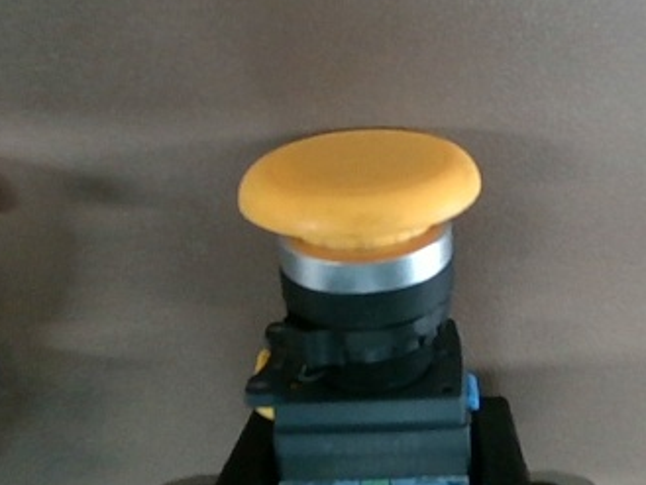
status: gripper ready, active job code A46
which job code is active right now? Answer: The active job code is A46.
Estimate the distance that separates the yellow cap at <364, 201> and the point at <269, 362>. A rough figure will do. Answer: Around 37 millimeters.
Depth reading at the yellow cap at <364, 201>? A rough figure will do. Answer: Roughly 123 millimeters.
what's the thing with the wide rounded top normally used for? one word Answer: Switching
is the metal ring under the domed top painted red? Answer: No, it's silver.
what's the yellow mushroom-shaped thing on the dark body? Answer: A push button
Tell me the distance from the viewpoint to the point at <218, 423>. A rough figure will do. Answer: The depth is 165 millimeters.
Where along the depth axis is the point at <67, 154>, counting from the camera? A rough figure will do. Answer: 144 millimeters or so.
